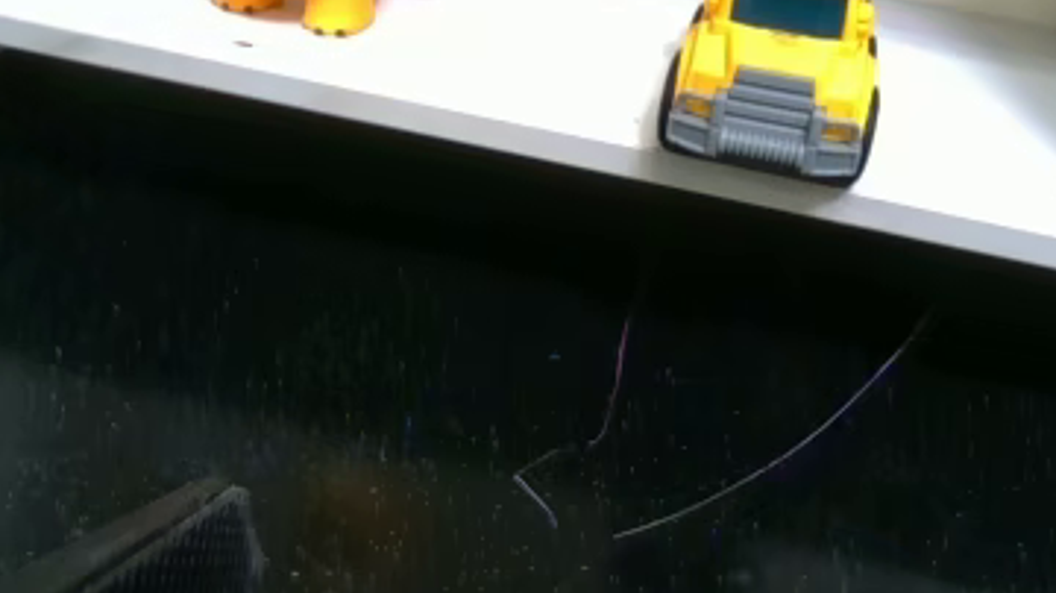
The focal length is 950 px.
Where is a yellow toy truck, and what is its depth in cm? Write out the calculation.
Position in the image: (784, 39)
Edge pixels: (696, 13), (874, 49)
Apparent size = √((874 − 696)² + (49 − 13)²) = 182 px
Physical size ≈ 5.2 cm
Distance = focal length × physical size ÷ apparent size = 950 × 5.2 ÷ 182 = 27.1 cm
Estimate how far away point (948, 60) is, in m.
0.398
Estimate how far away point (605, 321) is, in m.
0.378
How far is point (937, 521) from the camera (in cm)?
31.2
